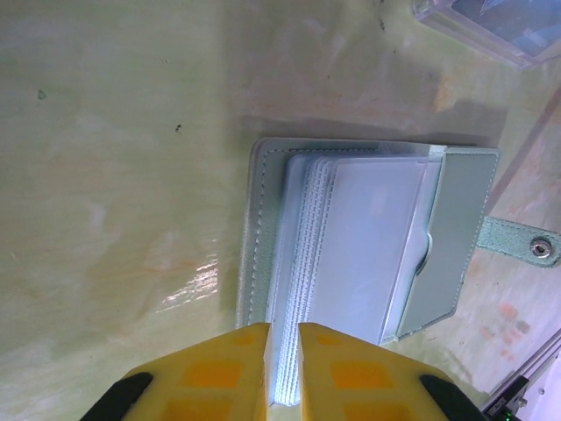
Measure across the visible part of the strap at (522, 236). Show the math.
Actual size ≈ 2.0 cm
Edges: (516, 258), (526, 225)
Apparent size = √((526 − 516)² + (258 − 225)²) = 34 px
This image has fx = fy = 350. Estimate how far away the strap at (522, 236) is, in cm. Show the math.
Distance from the camera = focal length × actual size ÷ apparent size = 350 × 2.0 ÷ 34 = 20.6 cm
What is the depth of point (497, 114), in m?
0.186
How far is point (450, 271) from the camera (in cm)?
19.5
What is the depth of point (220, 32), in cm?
8.5
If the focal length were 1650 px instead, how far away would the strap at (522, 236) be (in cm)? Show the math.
Distance from the camera = focal length × actual size ÷ apparent size = 1650 × 2.0 ÷ 34 = 97.1 cm
